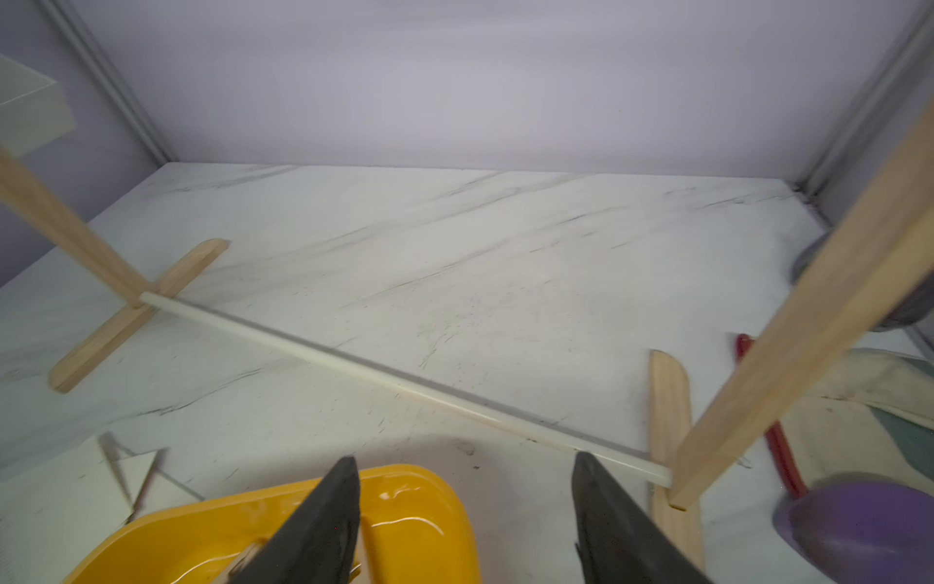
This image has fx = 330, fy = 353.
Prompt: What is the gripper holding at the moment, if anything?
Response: Nothing, it looks empty.

Prompt: gripper pushed 4 centimetres where it points... still short of the yellow tray near (419, 506)?
Response: yes

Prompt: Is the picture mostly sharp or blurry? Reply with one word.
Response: Blurry

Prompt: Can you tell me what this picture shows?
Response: A wooden frame with a thin pale crossbar stands on a white marble-patterned surface, with a yellow container, a purple object and two dark gripper fingers in the foreground.

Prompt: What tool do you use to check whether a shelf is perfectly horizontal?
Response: A spirit level

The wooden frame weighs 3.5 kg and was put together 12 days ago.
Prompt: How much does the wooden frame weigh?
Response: The wooden frame weighs 3.5 kg.

Prompt: Check: the yellow tray near (419, 506) lies to the left of the end effector?
Response: yes

